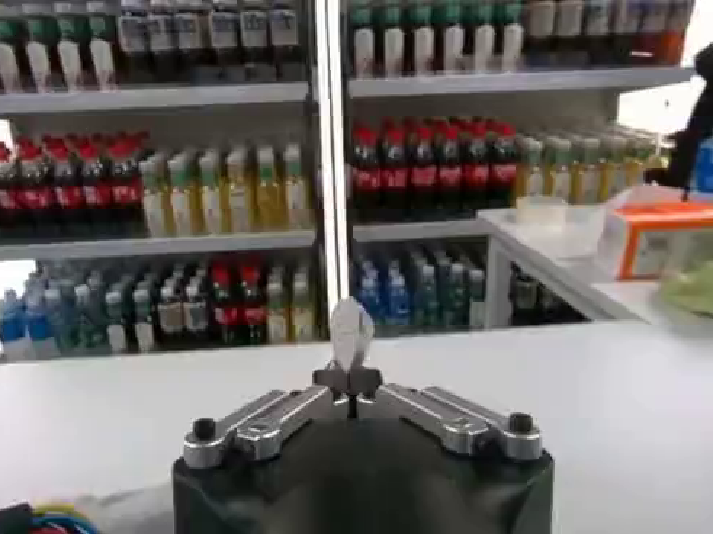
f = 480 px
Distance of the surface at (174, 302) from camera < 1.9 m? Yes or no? Yes
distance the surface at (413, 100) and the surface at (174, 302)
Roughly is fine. Approximately 0.9 m
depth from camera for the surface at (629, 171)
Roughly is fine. Approximately 1.3 m
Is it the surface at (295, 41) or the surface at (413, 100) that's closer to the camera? The surface at (295, 41)
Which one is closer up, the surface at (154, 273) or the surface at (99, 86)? The surface at (99, 86)
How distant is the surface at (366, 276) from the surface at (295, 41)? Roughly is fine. Approximately 0.6 m
